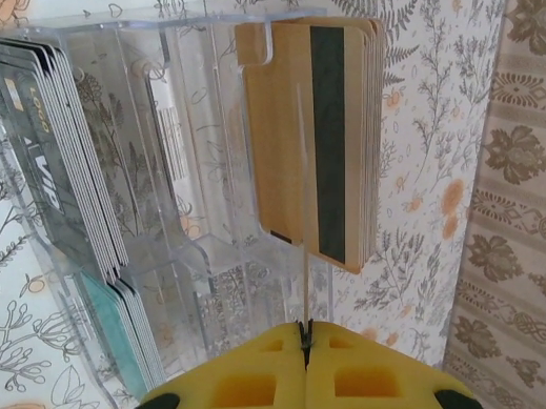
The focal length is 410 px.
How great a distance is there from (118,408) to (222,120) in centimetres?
19.2

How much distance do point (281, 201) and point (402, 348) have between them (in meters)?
0.394

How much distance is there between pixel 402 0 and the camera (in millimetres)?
279

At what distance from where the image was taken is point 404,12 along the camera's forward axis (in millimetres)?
283

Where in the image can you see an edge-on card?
(304, 288)

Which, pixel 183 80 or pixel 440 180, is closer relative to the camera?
pixel 183 80

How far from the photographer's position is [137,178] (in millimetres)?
218

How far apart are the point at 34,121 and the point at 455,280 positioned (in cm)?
49.1

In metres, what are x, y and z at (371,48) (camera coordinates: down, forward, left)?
(-0.046, 0.117, -0.029)

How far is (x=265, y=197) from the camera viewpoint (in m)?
0.173

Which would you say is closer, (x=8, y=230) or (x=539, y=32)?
(x=8, y=230)

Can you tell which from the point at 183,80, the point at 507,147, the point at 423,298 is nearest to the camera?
the point at 183,80

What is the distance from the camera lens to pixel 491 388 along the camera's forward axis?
57.8 centimetres

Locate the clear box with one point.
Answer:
(203, 199)

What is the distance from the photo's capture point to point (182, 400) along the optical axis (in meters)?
0.064

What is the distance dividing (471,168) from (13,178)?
1.338ft

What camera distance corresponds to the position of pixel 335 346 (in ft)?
0.264

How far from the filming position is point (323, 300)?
356 millimetres

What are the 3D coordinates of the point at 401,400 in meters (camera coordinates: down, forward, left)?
(0.030, 0.062, -0.019)
